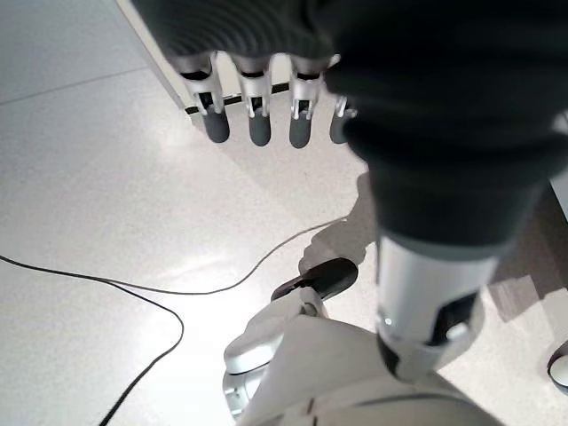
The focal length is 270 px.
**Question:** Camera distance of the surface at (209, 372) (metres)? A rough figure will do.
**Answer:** Approximately 0.59 metres.

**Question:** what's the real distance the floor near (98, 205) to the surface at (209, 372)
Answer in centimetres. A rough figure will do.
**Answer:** Approximately 49 centimetres.

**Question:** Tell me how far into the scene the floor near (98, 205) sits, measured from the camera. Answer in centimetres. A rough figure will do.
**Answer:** Approximately 69 centimetres.

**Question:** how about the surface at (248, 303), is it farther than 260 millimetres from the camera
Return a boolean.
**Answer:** True

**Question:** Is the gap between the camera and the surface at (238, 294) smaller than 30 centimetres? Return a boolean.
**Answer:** False

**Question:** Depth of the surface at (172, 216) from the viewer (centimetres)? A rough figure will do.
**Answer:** Approximately 67 centimetres.

